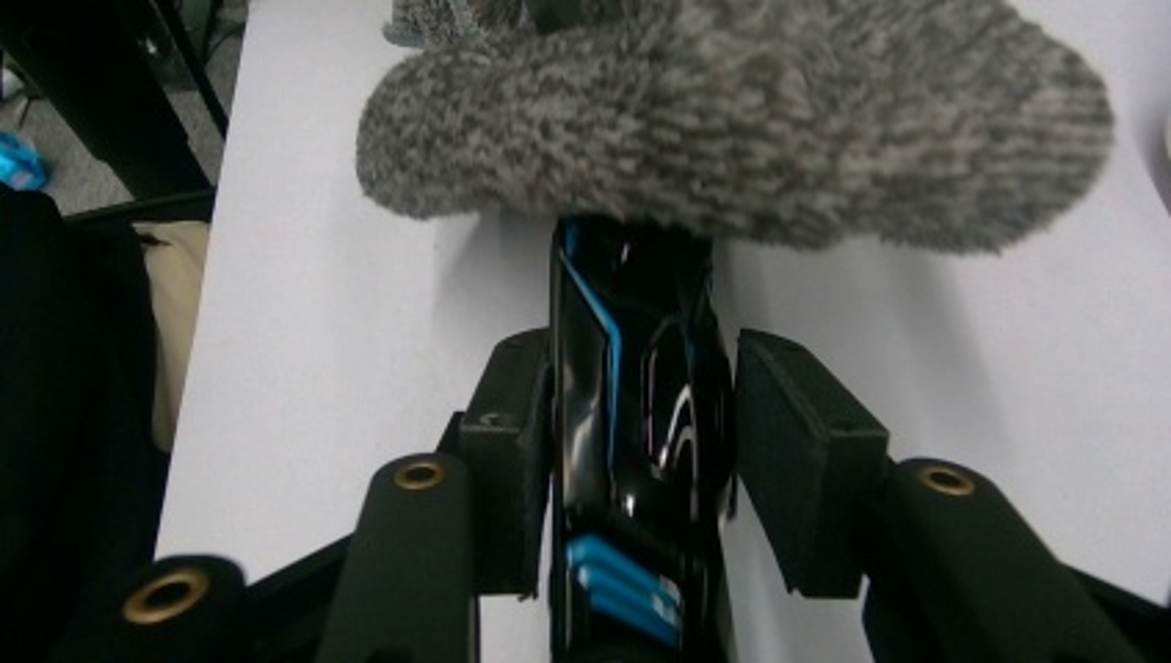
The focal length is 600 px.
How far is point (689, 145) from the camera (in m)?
0.080
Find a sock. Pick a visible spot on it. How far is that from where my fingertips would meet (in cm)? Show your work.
Where the fingertips would meet: pixel (632, 366), depth ≈ 11.2 cm
Sock: pixel (747, 125), depth ≈ 7.8 cm
Ahead = object depth - fingertip depth = 7.8 - 11.2 = -3.4 cm
Right of the fingertips ≈ 1.2 cm
Down from the fingertips ≈ -3.3 cm
Distance = √(ahead² + right² + down²) = √((-3.4)² + 1.2² + (-3.3)²) = 4.9 cm
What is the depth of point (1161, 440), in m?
0.147
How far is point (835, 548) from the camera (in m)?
0.072
